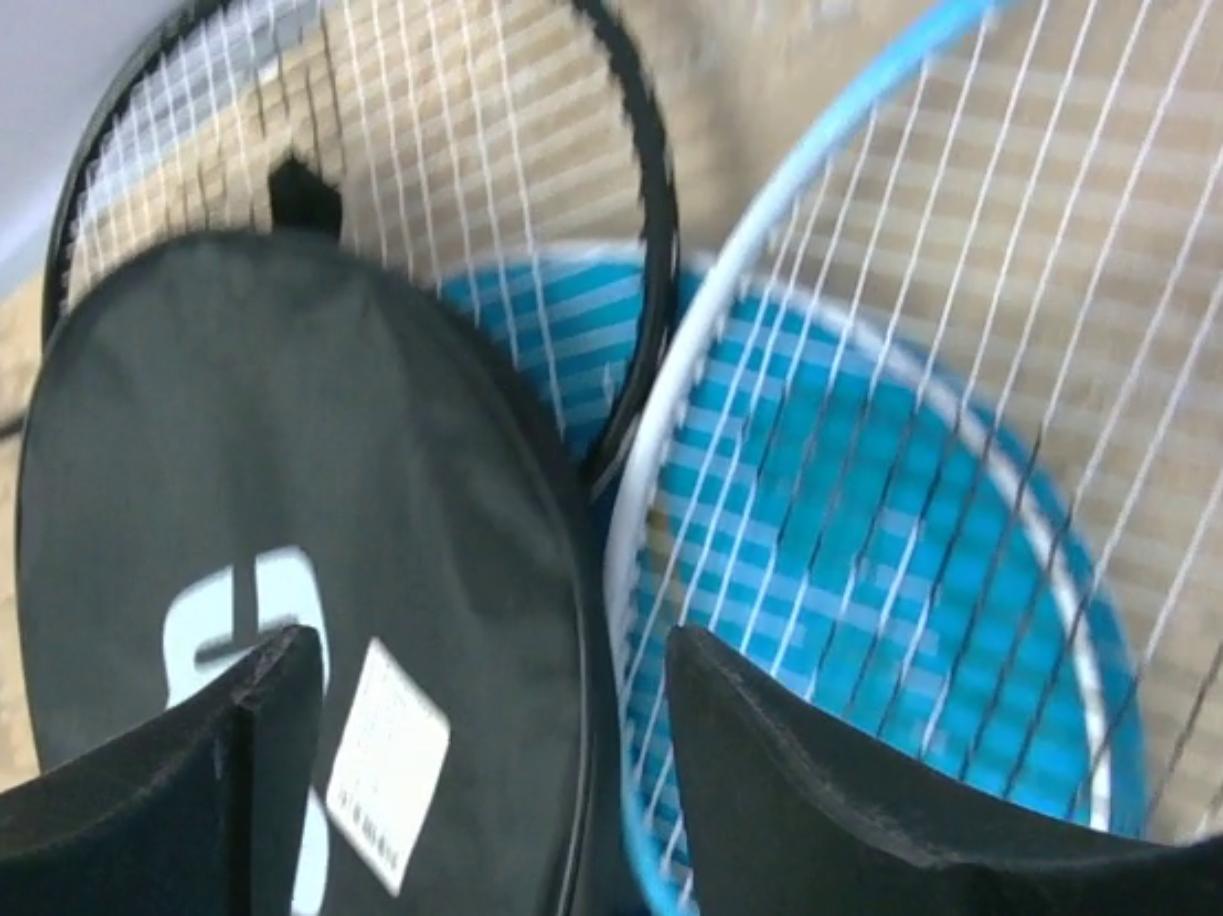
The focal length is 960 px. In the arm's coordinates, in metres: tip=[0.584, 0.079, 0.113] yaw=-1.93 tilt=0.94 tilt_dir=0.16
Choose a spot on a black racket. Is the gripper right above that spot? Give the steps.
Black racket: at (433, 131)
Going straight down, the gripper lands at: (693, 578)
Offset right in the picture ≈ -0.080 m
Offset up in the picture ≈ 0.112 m
Picture right, in the arm's axes = (cos(yaw), sin(yaw)) = (cos(-1.93), sin(-1.93)) = (-0.352, -0.936)
Picture up, in the arm's axes = (-sin(yaw), cos(yaw)) = (0.936, -0.352)
Move = offset right · picture right + offset up · picture up = -0.080 · (-0.352, -0.936) + 0.112 · (0.936, -0.352) = (0.133, 0.035) m
New position = tip + move = (0.584, 0.079) + (0.133, 0.035) = (0.717, 0.114) m
Distance to move = √(0.133² + 0.035²) = 0.138 m
Lined up (within 0.02 m)? 0.138 ≥ 0.02, so no
